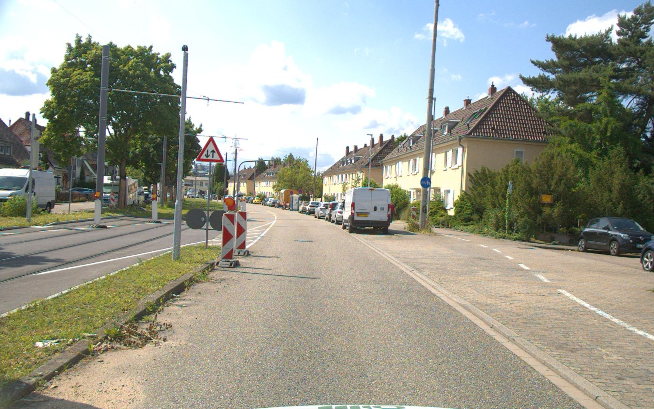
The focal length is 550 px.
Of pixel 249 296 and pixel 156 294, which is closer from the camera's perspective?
pixel 156 294

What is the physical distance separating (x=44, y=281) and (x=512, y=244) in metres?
18.0

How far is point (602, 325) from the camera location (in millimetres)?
7274

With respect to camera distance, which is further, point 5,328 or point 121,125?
point 121,125

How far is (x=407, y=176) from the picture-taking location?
54.5 metres

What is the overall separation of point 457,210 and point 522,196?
23.5ft

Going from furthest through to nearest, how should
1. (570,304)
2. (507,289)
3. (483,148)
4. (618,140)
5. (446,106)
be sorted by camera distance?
(446,106) → (483,148) → (618,140) → (507,289) → (570,304)

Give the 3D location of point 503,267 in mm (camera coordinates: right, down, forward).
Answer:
(4415, 1632, 14156)

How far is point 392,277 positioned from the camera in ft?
37.6

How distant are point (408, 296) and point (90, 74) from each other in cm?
3663

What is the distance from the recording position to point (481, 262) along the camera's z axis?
603 inches

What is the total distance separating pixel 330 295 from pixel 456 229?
82.2 feet

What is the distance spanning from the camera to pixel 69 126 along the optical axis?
131ft

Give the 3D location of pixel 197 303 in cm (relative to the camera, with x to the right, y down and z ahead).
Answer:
(-201, 145, 819)

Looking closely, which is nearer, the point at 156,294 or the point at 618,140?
the point at 156,294

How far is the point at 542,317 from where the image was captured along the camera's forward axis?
755 cm

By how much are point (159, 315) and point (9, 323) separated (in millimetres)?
1731

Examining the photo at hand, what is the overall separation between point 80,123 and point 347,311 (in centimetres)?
3749

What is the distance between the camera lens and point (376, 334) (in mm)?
6430

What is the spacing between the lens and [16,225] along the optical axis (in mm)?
22224

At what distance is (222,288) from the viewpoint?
9.68 meters

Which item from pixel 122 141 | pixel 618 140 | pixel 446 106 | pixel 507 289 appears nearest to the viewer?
pixel 507 289

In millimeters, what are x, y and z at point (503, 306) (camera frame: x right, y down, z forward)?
(2594, 1511, 8312)
